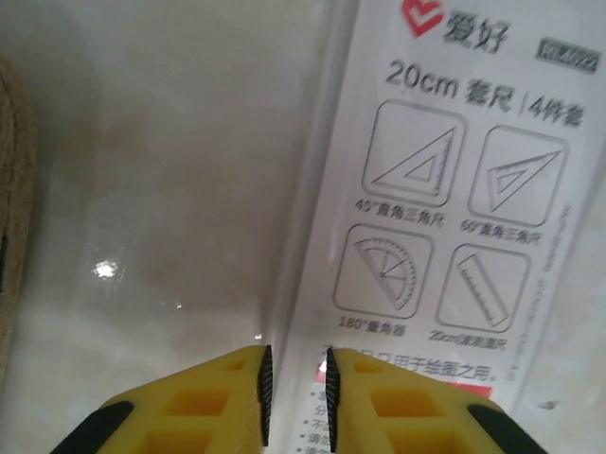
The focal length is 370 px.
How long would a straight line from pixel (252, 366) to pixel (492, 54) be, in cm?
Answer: 10.1 cm.
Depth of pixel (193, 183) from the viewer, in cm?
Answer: 9.9 cm.
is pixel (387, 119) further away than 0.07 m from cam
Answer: Yes.
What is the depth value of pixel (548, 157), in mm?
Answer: 108 mm.
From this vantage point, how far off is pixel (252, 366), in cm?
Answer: 7.9 cm.
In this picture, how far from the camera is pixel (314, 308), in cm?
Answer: 11.1 cm.
